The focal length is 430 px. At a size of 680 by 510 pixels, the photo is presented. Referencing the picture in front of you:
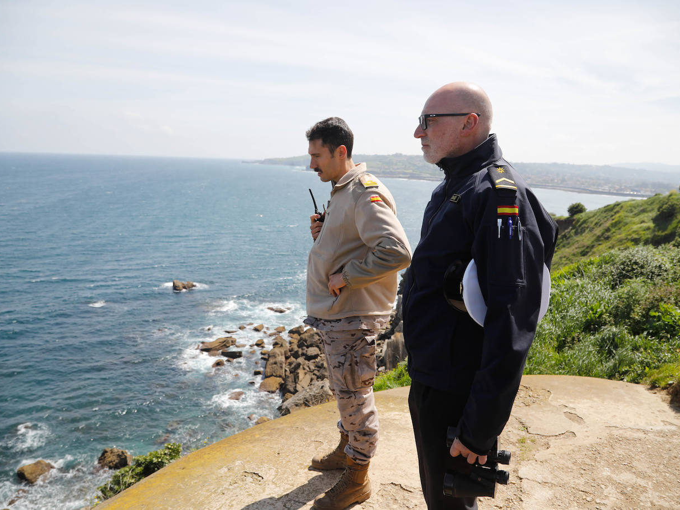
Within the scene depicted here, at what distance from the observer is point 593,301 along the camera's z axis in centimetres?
669

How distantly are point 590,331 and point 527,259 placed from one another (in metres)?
5.46

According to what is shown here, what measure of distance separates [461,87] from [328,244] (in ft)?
4.70

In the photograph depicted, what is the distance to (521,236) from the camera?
1725mm

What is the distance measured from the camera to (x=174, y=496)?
3363 millimetres

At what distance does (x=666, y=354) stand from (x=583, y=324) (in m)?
1.30

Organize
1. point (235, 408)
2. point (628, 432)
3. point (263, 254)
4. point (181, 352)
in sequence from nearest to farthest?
point (628, 432) → point (235, 408) → point (181, 352) → point (263, 254)

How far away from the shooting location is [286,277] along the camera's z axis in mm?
37310

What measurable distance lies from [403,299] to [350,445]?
1459 millimetres

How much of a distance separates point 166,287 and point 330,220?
33035mm

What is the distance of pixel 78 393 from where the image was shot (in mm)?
18744

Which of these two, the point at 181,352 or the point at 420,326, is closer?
the point at 420,326

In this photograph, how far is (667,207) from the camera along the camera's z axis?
2719 cm

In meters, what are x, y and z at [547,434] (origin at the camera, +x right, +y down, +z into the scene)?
(1.89, 1.63, 3.89)

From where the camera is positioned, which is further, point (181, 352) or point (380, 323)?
point (181, 352)

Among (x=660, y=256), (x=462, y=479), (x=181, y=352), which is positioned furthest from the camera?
(x=181, y=352)

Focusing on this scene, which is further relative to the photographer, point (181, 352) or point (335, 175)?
point (181, 352)

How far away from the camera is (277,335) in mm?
24624

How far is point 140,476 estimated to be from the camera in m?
8.90

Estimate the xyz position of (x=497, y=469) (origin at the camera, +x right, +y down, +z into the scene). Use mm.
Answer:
(697, 947, 1891)

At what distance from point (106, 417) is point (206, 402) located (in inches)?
152

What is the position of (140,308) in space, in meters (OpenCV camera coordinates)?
(-13.34, 3.59, 28.59)

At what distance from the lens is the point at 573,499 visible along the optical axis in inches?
120
